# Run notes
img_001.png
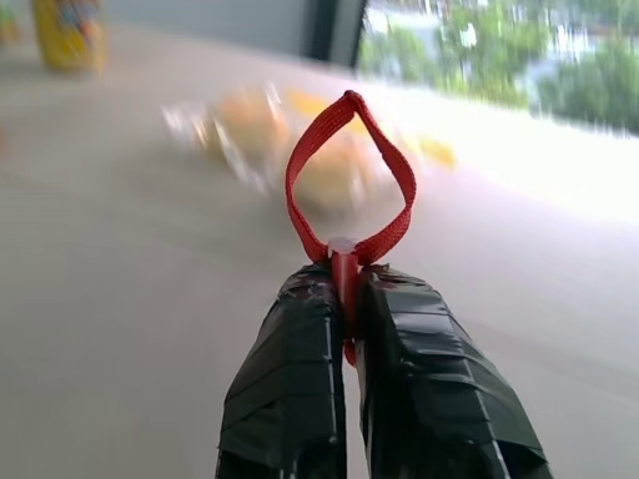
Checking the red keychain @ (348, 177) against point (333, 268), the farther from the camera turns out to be the red keychain @ (348, 177).
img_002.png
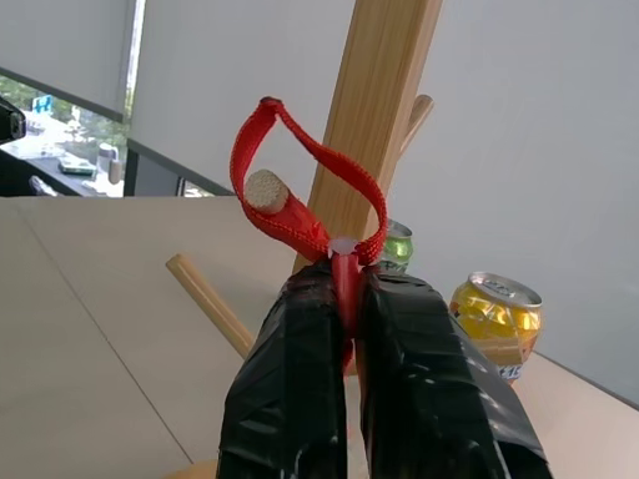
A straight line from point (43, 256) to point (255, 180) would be 456 mm long.
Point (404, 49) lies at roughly 143 mm from the camera.
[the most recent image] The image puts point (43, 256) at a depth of 470 mm.
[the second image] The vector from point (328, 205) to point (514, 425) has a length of 100 mm.
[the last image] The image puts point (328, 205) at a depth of 153 mm.
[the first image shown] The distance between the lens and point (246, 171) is 366 mm.
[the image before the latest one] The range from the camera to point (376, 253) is 100 mm.
